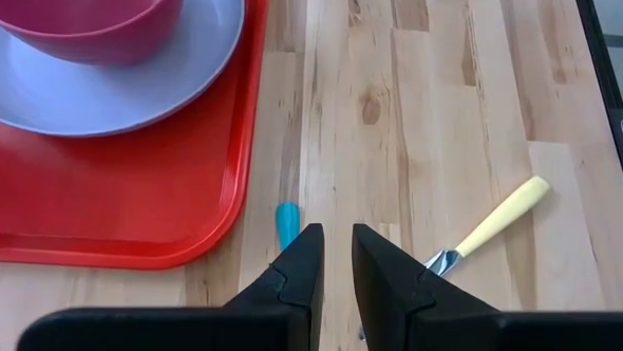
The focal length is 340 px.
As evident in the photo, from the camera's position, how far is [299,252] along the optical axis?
83 mm

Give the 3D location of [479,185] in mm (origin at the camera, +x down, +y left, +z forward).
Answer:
(9, -153, 311)

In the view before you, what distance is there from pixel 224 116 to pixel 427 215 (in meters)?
0.199

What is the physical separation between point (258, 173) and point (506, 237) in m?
0.223

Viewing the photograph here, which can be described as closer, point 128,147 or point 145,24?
point 145,24

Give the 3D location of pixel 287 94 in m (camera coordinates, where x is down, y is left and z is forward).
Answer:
(-0.076, 0.022, 0.324)

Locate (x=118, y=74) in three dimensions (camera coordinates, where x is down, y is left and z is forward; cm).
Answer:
(-9.1, 17.3, 30.7)

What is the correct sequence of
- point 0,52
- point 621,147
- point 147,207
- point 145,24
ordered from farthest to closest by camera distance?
1. point 621,147
2. point 0,52
3. point 147,207
4. point 145,24

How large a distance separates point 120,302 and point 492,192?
1.058ft

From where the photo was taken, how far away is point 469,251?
11.15 inches

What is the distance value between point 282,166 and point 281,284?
236 mm

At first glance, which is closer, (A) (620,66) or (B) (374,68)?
(B) (374,68)

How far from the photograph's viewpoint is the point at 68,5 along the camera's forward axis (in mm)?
292

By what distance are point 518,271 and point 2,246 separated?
0.401 m

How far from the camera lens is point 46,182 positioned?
273 millimetres

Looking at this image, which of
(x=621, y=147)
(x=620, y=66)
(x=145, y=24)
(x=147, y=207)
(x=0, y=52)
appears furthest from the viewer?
(x=620, y=66)

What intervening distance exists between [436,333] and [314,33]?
0.345 metres

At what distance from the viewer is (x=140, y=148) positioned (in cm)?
29.1

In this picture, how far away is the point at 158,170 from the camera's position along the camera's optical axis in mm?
286

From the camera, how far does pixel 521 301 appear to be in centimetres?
28.0

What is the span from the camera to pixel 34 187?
0.271 metres

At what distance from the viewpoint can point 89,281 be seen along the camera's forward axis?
25.5 centimetres

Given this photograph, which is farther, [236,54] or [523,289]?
[236,54]
